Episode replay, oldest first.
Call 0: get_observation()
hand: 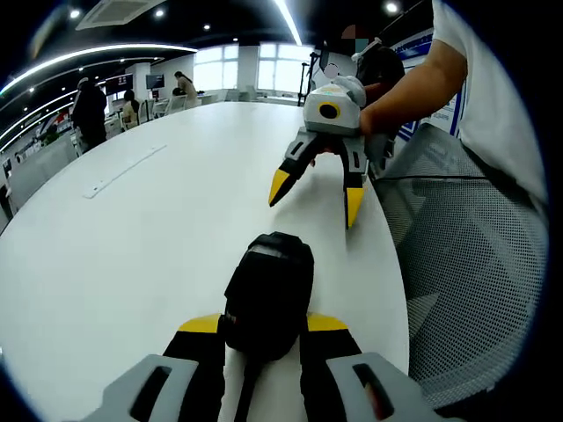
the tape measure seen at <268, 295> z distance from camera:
93 mm.
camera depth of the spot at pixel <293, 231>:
242 mm.
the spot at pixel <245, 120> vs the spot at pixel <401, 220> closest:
The spot at pixel <401, 220>.
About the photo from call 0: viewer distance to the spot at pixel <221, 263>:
195 mm.
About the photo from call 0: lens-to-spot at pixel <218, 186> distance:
309 mm.
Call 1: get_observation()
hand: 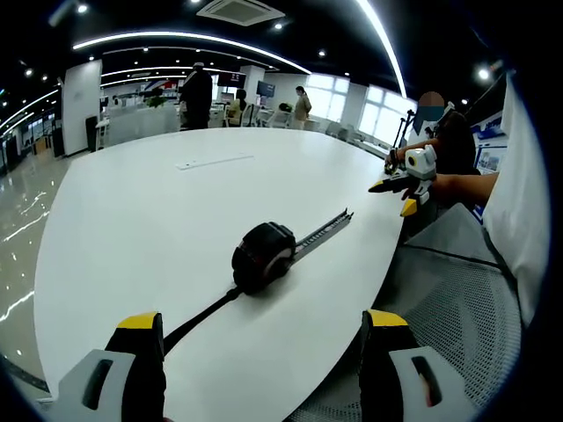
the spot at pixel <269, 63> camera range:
4726 mm.
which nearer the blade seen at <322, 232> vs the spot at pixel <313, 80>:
The blade seen at <322, 232>.
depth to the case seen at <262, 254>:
203 mm.
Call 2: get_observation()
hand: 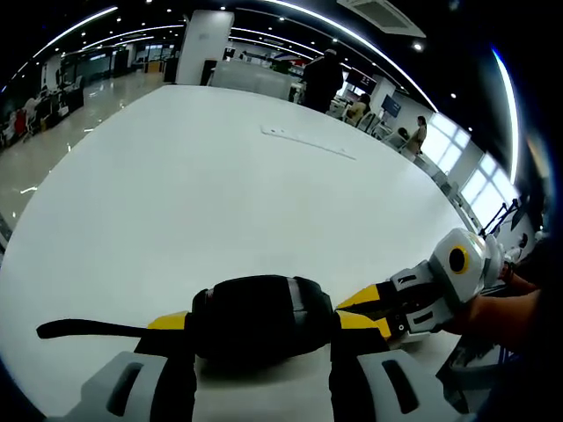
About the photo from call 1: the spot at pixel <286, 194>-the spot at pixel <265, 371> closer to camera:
The spot at pixel <265, 371>.
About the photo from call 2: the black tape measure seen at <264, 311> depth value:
80 mm.
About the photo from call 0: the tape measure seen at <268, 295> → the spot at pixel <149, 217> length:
237 mm.
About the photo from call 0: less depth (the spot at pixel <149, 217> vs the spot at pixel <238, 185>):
The spot at pixel <149, 217>.
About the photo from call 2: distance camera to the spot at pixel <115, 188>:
181 mm.
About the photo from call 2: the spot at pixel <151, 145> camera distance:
260 mm.
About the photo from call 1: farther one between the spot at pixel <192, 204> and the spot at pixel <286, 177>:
The spot at pixel <286, 177>.
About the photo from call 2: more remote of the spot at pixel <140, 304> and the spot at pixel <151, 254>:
The spot at pixel <151, 254>.
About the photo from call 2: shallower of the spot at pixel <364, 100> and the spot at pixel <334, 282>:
The spot at pixel <334, 282>.
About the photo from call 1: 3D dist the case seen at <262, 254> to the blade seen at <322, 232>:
190 mm.
